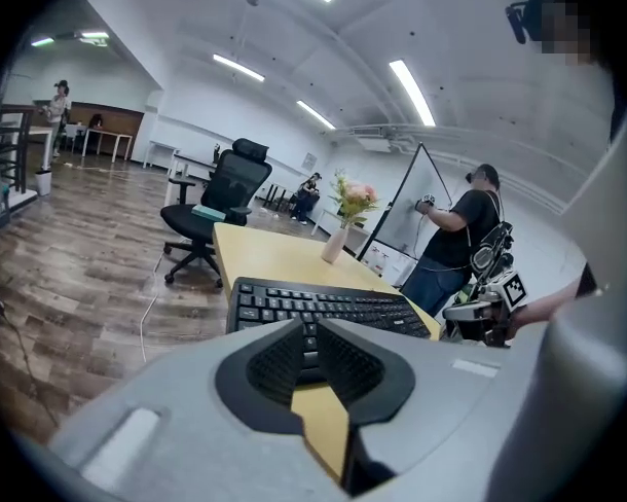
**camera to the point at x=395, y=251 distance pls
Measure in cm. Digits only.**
303.6

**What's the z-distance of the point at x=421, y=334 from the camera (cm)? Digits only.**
30.1

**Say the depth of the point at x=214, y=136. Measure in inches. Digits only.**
129.3

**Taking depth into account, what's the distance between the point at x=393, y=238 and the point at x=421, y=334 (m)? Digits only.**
1.223

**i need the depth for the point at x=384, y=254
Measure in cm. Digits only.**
319.6

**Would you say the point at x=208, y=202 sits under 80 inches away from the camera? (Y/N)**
Y

